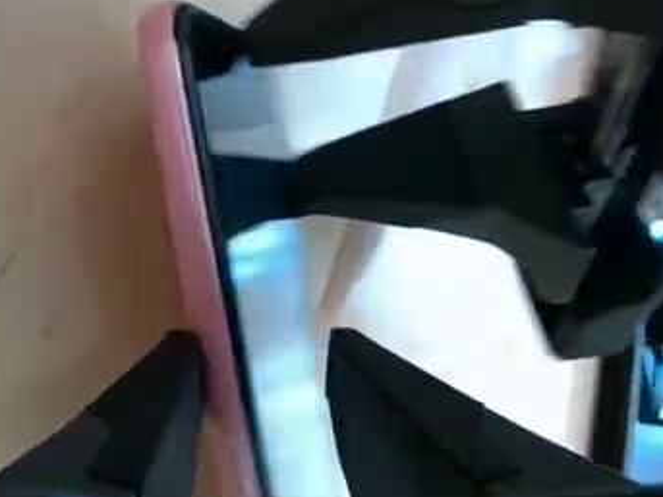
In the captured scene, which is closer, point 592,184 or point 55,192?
point 55,192

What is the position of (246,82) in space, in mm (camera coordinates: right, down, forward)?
(-17, -32, 120)

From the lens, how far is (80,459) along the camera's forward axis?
59 millimetres

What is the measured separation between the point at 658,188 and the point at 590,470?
0.116 meters

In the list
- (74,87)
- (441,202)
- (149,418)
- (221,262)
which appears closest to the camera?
(149,418)

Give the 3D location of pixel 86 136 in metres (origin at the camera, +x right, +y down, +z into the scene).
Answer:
(-0.051, -0.023, 0.125)

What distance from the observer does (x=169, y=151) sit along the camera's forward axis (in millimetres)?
96

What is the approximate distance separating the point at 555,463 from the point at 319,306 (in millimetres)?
130

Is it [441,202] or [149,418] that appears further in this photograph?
[441,202]

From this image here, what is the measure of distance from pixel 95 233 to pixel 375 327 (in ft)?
0.403

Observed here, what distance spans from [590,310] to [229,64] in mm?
117

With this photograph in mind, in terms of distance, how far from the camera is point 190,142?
0.096m

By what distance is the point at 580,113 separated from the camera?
16.2 centimetres

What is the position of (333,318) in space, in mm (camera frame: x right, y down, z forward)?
(0, 22, 202)

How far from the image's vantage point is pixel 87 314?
0.124m

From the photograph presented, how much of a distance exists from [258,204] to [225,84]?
23 millimetres

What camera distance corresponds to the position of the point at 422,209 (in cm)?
15.0

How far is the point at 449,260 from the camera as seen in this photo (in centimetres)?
28.4

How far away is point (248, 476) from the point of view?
0.335ft

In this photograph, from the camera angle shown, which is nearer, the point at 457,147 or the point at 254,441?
the point at 254,441

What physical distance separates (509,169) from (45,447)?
0.408 feet

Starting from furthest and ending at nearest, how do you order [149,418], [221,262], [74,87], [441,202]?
[441,202]
[74,87]
[221,262]
[149,418]

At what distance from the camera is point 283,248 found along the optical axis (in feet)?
0.429
